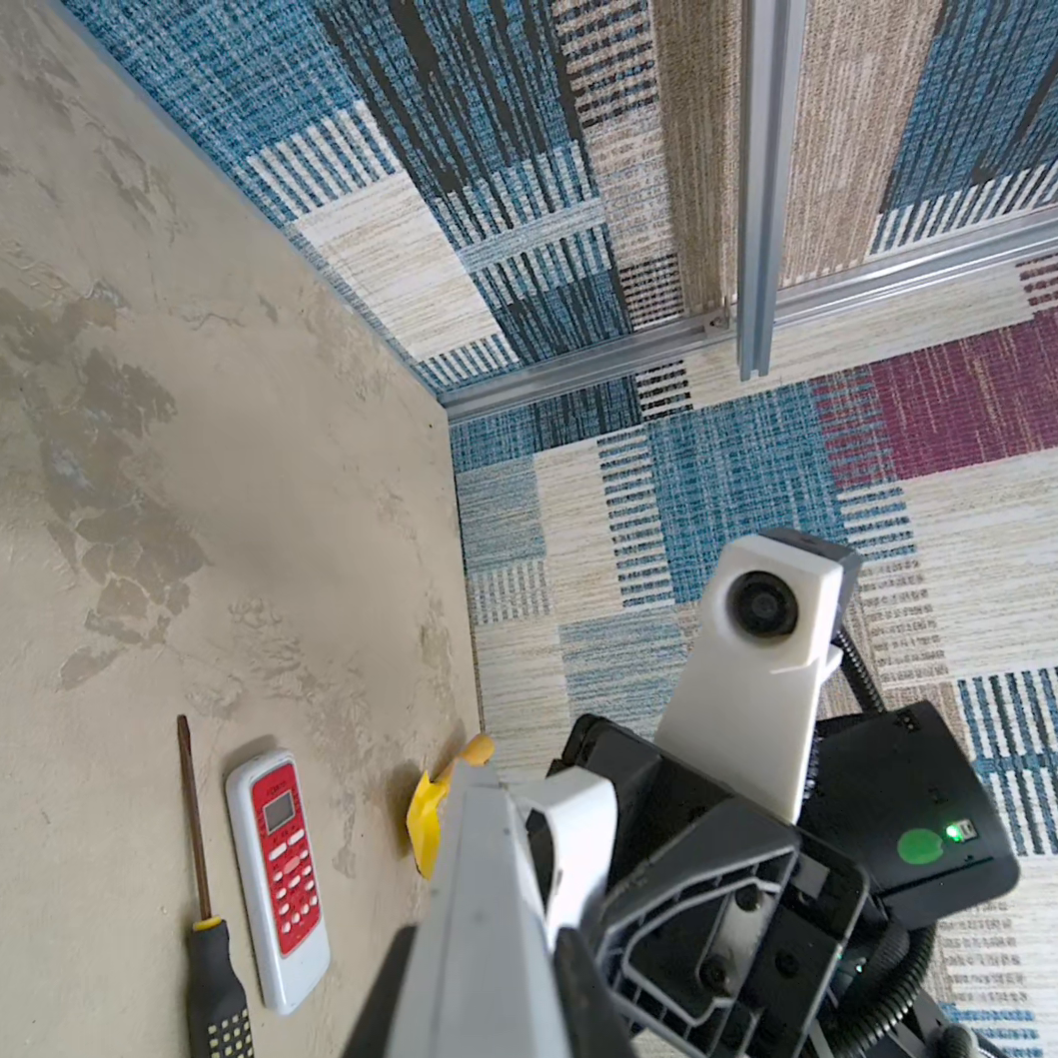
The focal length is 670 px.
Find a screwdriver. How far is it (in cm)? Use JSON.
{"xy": [217, 996], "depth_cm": 33.0}
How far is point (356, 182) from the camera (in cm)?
56.2
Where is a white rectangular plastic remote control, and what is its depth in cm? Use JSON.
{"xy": [263, 788], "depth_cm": 39.2}
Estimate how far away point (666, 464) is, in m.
0.817
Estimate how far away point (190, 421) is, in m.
0.412
